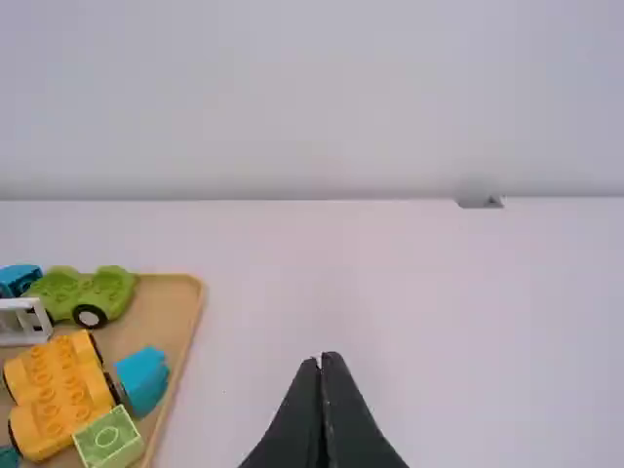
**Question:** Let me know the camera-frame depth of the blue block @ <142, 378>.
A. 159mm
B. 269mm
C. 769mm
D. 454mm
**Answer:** B

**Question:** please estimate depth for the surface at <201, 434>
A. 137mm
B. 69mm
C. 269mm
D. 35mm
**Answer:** C

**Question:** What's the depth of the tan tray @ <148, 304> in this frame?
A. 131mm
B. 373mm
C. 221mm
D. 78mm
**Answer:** B

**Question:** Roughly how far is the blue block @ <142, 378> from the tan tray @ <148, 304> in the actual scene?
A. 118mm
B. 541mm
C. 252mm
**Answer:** A

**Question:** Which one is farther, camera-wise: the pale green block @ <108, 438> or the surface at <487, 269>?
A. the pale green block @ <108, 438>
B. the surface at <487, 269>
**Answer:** B

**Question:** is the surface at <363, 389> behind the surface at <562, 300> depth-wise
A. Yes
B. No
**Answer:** B

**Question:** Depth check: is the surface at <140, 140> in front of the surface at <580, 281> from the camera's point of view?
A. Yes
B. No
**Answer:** B

